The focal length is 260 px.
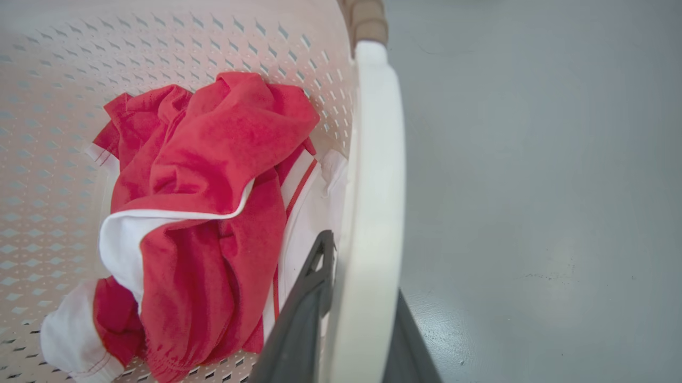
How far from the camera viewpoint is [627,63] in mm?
254
